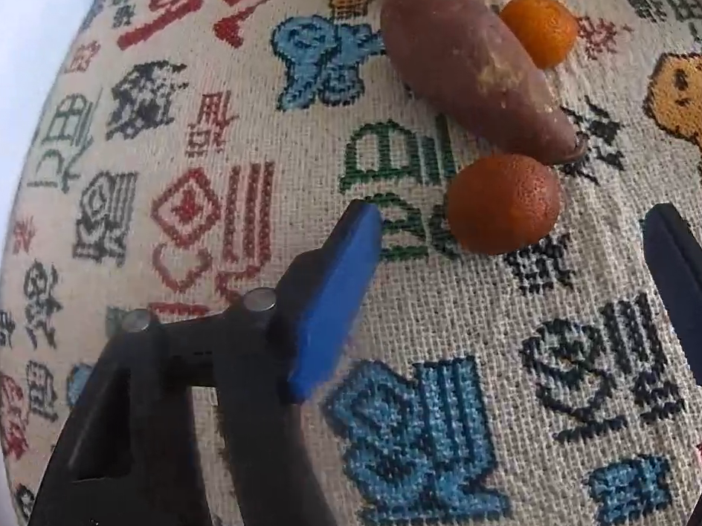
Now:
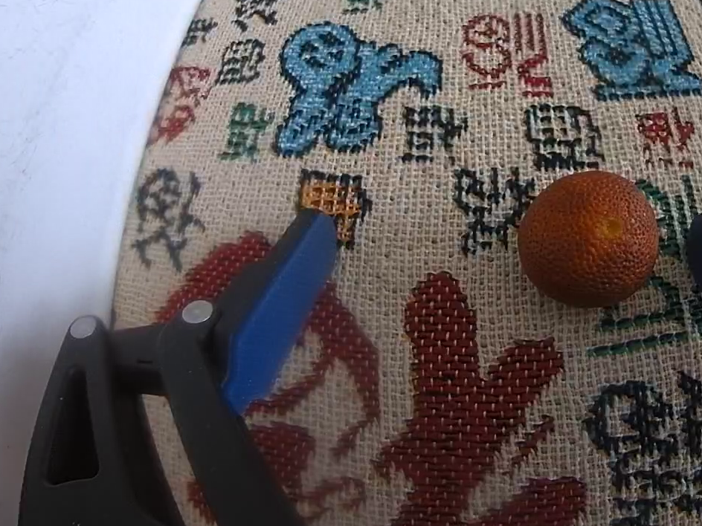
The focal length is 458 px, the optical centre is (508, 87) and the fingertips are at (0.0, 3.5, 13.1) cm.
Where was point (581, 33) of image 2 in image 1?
[347, 432]
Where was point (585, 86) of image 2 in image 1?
[351, 509]
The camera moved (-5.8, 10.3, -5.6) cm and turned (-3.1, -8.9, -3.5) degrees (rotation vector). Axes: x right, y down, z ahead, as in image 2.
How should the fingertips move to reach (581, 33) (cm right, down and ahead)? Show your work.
In image 1: (347, 432)
Lens distortion: too large to triangulate
Depth by eye: about 15.6 cm
Right of the camera = (x - centre x) * depth / focal length = (581 - 508) * 15.6 / 458 = 2.5 cm
Down from the camera = (y - centre y) * depth / focal length = (33 - 87) * 15.6 / 458 = -1.8 cm
From the fingertips = (right, down, depth) - fingertips = (2.5, -1.8, 15.6) - (0.0, 3.5, 13.1) = (2.5, -5.3, 2.5) cm
Would closing now pinch that exact spot? no
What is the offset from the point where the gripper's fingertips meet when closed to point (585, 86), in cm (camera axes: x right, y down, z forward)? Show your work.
In image 1: (351, 509)
Lens distortion: too large to triangulate
Depth by eye: about 14.2 cm
Right of the camera = (x - centre x) * depth / focal length = (585 - 508) * 14.2 / 458 = 2.4 cm
Down from the camera = (y - centre y) * depth / focal length = (86 - 87) * 14.2 / 458 = 0.0 cm
From the fingertips = (right, down, depth) - fingertips = (2.4, 0.0, 14.2) - (0.0, 3.5, 13.1) = (2.4, -3.5, 1.1) cm
Would closing now pinch that exact spot? no
